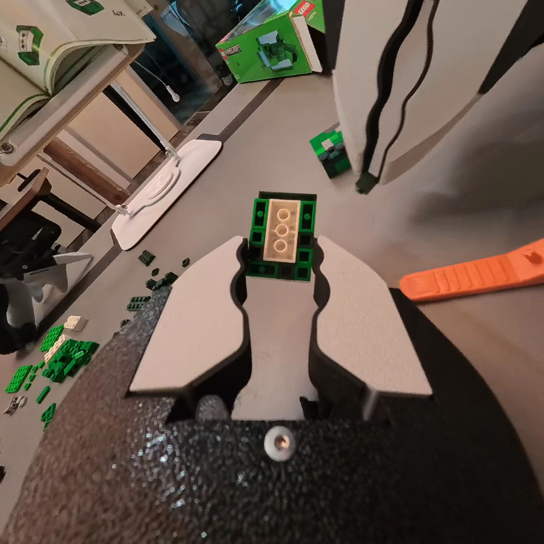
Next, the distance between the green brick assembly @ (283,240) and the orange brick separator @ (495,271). 10.0 cm
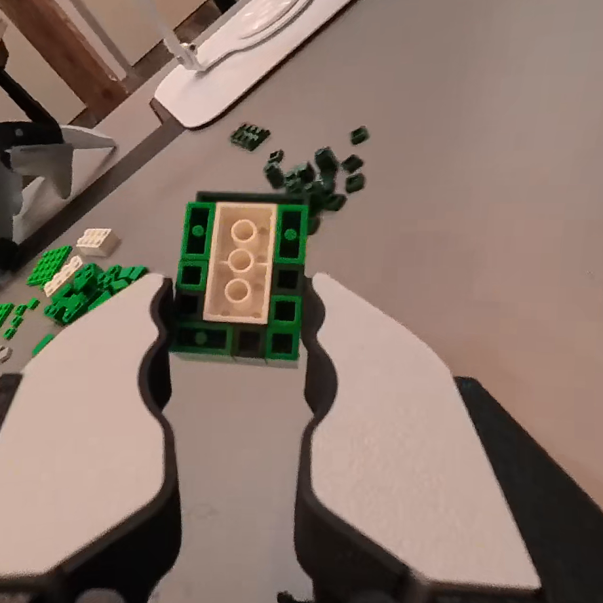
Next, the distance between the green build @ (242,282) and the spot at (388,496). 7.1 cm
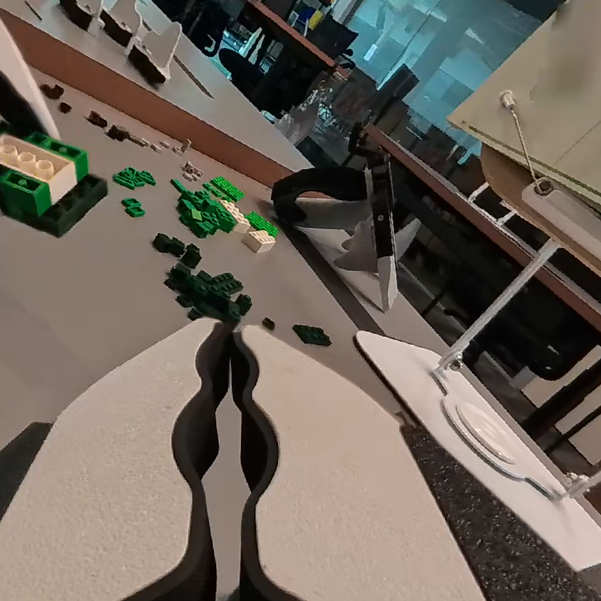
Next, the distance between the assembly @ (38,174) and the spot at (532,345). 249.0 cm
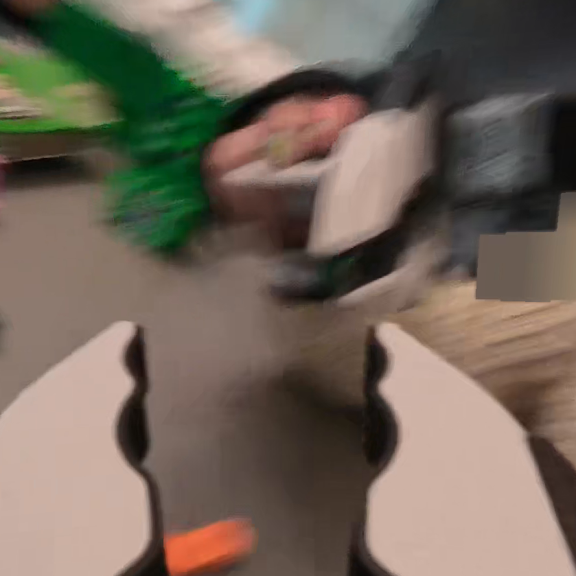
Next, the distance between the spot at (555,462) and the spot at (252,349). 34.5 cm
